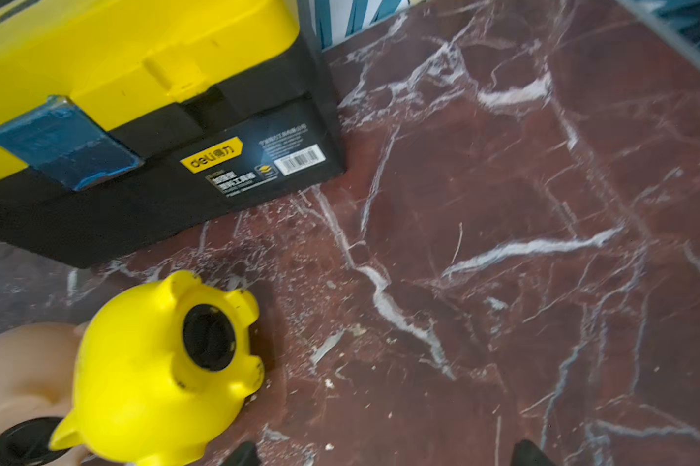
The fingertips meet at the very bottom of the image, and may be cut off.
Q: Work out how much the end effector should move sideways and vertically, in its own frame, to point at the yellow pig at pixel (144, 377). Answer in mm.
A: left: 138 millimeters; down: 49 millimeters
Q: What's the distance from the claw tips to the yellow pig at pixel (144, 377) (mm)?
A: ~168 millimeters
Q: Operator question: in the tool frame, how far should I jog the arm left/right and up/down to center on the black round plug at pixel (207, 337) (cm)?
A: left: 12 centimeters; down: 5 centimeters
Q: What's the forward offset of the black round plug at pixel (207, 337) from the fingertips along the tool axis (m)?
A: ~0.12 meters
